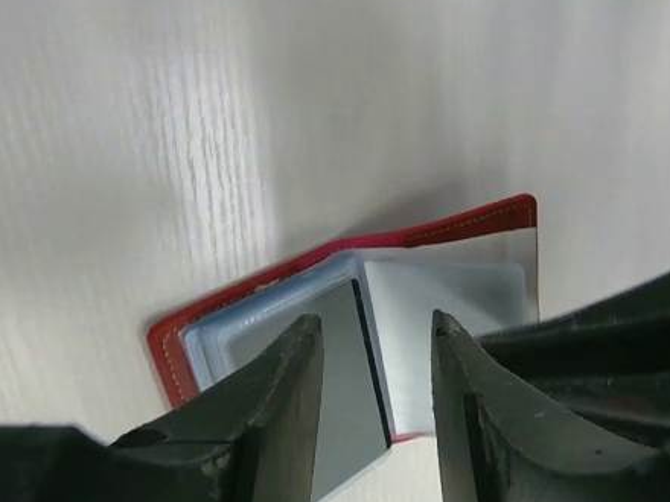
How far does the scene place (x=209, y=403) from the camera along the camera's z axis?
0.090 m

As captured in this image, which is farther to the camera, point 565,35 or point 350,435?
point 565,35

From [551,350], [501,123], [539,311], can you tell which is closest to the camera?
[551,350]

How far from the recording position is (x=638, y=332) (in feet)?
0.563

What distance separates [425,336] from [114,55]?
154 mm

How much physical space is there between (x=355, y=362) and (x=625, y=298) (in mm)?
102

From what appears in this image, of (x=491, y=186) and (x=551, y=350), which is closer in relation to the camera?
(x=551, y=350)

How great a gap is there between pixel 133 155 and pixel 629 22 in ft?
0.835

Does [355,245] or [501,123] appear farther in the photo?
[501,123]

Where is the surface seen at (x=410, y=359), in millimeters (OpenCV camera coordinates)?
(32, 46, 249)

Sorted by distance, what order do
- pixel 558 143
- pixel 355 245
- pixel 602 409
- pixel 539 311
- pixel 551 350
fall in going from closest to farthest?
1. pixel 602 409
2. pixel 551 350
3. pixel 355 245
4. pixel 558 143
5. pixel 539 311

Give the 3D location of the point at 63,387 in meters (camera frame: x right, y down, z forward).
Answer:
(-0.083, 0.042, 0.186)

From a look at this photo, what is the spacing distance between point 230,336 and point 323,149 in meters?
0.073

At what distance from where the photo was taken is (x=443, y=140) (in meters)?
0.245

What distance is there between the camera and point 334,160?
0.218m

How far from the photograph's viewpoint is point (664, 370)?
0.173 m

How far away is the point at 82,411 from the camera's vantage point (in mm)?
192

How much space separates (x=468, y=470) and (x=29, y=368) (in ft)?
0.486

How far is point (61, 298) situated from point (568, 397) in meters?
0.152

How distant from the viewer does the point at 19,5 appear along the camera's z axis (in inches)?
6.08

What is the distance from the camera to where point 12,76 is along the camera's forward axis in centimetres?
15.8

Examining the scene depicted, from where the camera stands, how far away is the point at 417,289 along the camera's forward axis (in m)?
0.234

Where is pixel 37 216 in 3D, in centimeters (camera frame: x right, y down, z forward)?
(-8.3, -1.0, 17.0)
